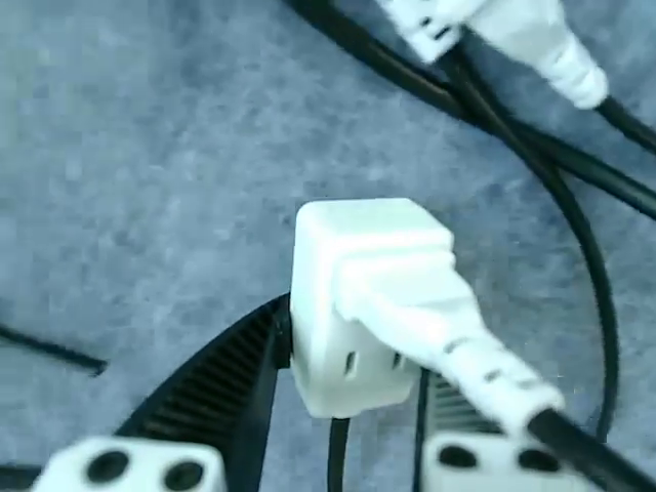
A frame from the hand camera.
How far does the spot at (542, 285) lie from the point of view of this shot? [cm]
12.8 cm
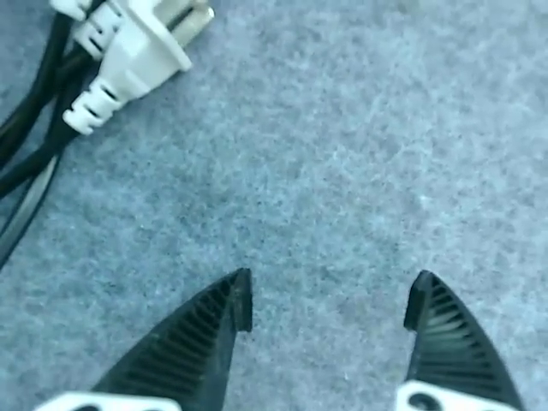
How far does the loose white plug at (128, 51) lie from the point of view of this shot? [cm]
10.0 cm
